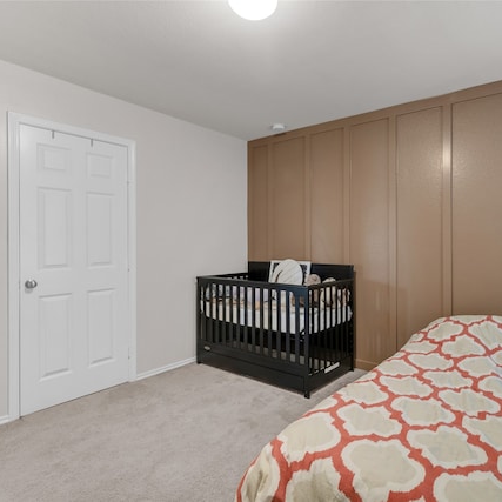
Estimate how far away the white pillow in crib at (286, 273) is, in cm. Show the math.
Endpoints: (269, 277), (303, 277)
Actual span ≈ 33.0 cm
Span in pixels = 303 - 269 = 34 px
Focal length ≈ 360 px
Distance = focal length × actual span / span in pixels = 360 × 33.0 / 34 = 349.4 cm
